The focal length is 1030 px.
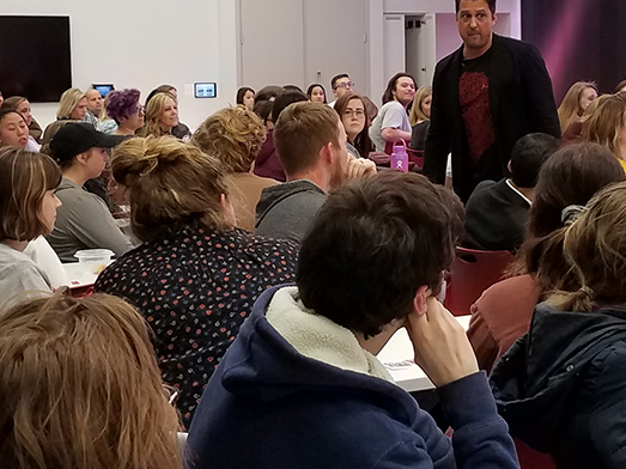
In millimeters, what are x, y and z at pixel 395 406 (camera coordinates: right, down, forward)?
(123, 254, 1521)

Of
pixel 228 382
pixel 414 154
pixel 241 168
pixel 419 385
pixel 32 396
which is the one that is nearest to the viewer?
pixel 32 396

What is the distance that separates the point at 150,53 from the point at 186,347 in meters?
10.6

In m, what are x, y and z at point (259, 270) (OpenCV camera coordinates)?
(-0.13, 0.09, 2.57)

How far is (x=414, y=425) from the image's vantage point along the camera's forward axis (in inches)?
61.2

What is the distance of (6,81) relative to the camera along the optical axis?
467 inches

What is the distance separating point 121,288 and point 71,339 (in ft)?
4.05

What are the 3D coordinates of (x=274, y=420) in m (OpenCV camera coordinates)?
(-0.05, 0.27, 1.49)

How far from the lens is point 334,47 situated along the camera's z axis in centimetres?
1350

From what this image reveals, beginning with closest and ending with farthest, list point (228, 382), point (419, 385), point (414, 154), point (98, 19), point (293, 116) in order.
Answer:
1. point (228, 382)
2. point (419, 385)
3. point (293, 116)
4. point (414, 154)
5. point (98, 19)

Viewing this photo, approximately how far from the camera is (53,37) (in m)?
12.0

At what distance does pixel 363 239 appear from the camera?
1583 millimetres

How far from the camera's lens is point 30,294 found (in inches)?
63.7

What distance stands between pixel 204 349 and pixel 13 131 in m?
4.51

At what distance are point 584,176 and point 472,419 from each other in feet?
4.25

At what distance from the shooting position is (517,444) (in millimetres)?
2144

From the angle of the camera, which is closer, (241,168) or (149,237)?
(149,237)

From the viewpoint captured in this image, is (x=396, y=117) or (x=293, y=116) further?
(x=396, y=117)

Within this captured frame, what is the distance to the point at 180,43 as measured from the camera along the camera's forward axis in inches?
503

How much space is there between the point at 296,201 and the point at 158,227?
1028 millimetres

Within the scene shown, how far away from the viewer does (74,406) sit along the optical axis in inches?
48.7

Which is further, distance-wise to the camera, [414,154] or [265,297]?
[414,154]

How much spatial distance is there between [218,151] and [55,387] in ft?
11.6
